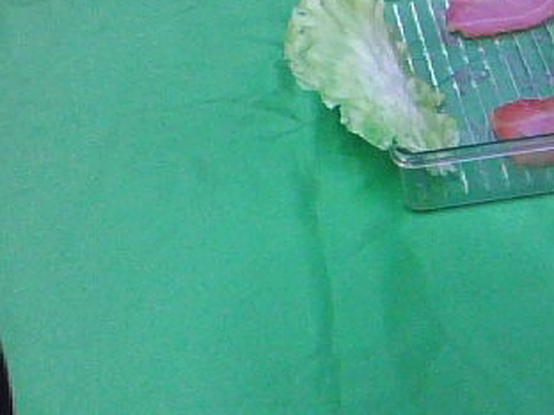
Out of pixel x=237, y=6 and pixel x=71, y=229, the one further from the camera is pixel x=237, y=6.
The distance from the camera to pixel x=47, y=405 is 0.410 metres.
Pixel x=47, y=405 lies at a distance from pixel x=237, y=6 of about 0.281 metres.
